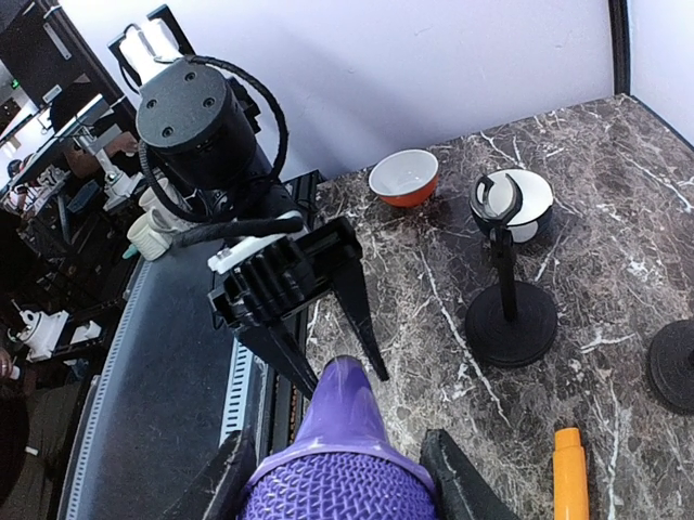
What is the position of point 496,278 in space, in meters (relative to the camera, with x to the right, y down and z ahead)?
(0.206, 0.023, 0.451)

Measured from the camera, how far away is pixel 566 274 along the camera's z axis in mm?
408

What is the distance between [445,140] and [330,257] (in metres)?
0.63

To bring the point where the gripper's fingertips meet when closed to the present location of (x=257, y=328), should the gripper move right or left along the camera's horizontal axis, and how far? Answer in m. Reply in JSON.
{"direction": "left", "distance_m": 0.046}

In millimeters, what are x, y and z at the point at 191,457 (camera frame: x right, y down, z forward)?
(-208, 281, 453)

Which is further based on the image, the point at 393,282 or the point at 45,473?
the point at 45,473

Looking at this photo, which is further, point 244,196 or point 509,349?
point 509,349

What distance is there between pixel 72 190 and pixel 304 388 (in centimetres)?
367.5

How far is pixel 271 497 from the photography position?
0.218 feet

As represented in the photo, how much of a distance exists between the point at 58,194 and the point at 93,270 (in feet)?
2.65

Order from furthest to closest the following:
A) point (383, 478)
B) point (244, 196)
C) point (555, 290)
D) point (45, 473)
point (45, 473), point (555, 290), point (244, 196), point (383, 478)

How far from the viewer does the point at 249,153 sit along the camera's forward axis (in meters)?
0.22

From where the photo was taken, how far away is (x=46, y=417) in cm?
73.1

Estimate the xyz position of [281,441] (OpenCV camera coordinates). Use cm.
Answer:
(-7.0, 22.7, 42.7)

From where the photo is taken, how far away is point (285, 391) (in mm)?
474

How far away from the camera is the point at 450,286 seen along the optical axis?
1.558 ft

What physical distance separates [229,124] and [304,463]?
0.559 feet

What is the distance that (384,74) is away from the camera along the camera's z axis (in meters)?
0.64

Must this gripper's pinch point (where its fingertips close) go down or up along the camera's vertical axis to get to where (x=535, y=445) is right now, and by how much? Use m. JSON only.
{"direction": "down", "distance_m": 0.134}

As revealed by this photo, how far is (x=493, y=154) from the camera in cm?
60.4

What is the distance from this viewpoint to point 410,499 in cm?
6.7

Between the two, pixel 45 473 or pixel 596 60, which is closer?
pixel 596 60

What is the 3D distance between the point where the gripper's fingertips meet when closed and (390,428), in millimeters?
327

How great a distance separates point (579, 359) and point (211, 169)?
398 millimetres

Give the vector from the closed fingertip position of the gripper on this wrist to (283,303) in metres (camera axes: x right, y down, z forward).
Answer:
(-0.022, -0.035, 0.053)

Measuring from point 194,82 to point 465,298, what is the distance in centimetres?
39.5

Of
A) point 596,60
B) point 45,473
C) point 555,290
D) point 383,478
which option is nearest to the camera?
point 383,478
